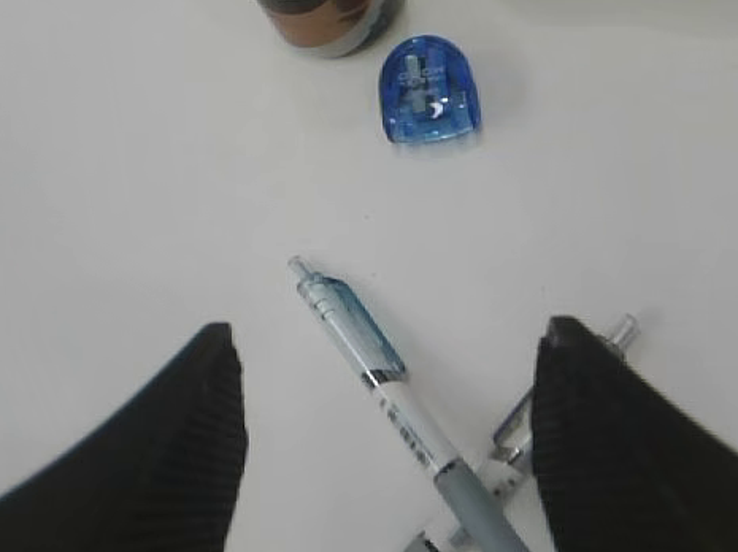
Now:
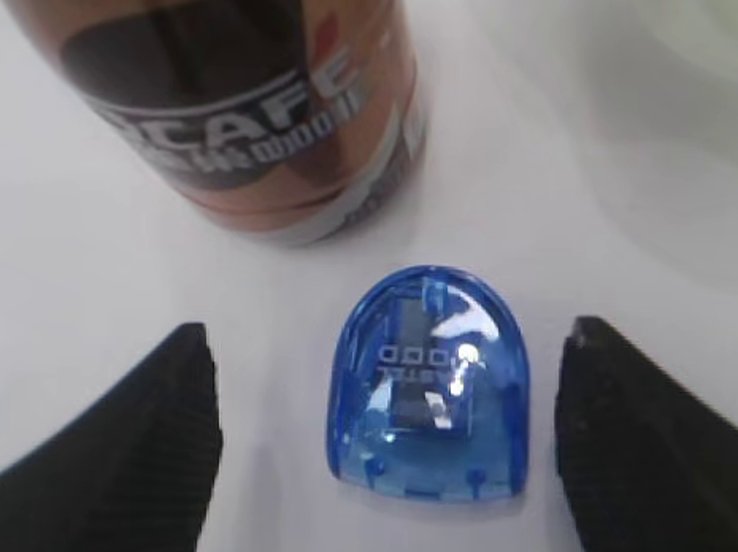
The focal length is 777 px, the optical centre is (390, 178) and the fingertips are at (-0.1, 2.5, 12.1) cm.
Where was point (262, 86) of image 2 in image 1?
out of view
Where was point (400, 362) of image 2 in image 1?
[411, 84]
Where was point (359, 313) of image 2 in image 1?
[387, 67]
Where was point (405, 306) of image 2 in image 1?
[408, 59]
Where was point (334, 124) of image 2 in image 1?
out of view
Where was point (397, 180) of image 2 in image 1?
[393, 10]
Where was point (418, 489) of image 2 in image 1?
[431, 139]
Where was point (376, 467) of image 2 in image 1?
[409, 132]
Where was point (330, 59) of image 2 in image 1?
out of view
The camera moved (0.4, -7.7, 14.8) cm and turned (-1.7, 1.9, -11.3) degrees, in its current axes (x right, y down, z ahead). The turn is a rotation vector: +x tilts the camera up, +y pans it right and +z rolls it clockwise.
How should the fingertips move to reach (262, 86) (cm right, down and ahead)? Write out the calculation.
In image 1: out of view, so can't triangulate
Estimated depth ≈ 10.8 cm
Right of the camera = (x − centre x) × depth ÷ focal length = (262 − 390) × 10.8 ÷ 777 = -1.8 cm
Down from the camera = (y − centre y) × depth ÷ focal length = (86 − 178) × 10.8 ÷ 777 = -1.3 cm
From the fingertips = (right, down, depth) − fingertips = (-1.8, -1.3, 10.8) − (-0.1, 2.5, 12.1) = (-1.7, -3.8, -1.3) cm
Would the fingertips close on that exact spot? no
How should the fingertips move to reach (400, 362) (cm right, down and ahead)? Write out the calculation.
In image 1: (411, 84)
Lens distortion: small
Corrected for the turn = (411, 84) rotated by (1.7, -1.9, 11.3) degrees = (406, 64)
Disparity in y = 64 − 362 = -298 px
Pixels from centre = 64 − 178 = -114 px
Depth = (focal length × move down − pixels from centre × move ahead) ÷ disparity = (777 × (-7.7) − (-114) × 14.8) ÷ (-298) = (-5982.9 − (-1687.2)) ÷ (-298) = -4295.7 ÷ (-298) = 14.4 cm
Right of the camera = (x − centre x) × depth ÷ focal length = (400 − 390) × 14.4 ÷ 777 = 0.2 cm
Down from the camera = (y − centre y) × depth ÷ focal length = (362 − 178) × 14.4 ÷ 777 = 3.4 cm
From the fingertips = (right, down, depth) − fingertips = (0.2, 3.4, 14.4) − (-0.1, 2.5, 12.1) = (0.3, 0.9, 2.3) cm
Would the fingertips close on that exact spot? no
